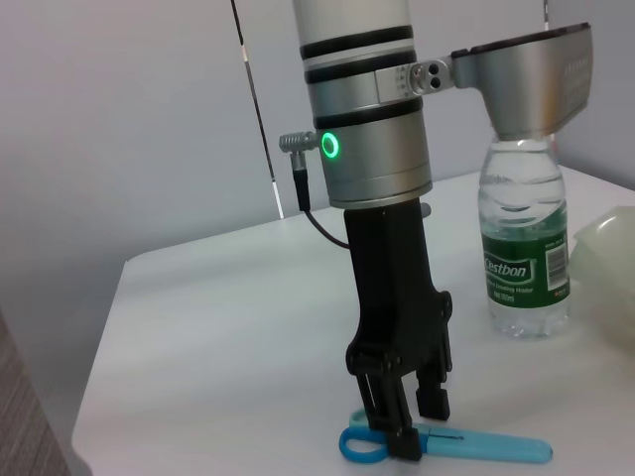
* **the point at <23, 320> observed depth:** 850 millimeters
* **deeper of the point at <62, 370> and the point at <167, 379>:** the point at <62, 370>
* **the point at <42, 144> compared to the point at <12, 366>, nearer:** the point at <42, 144>
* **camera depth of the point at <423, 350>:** 332 millimeters
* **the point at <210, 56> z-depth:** 768 millimeters
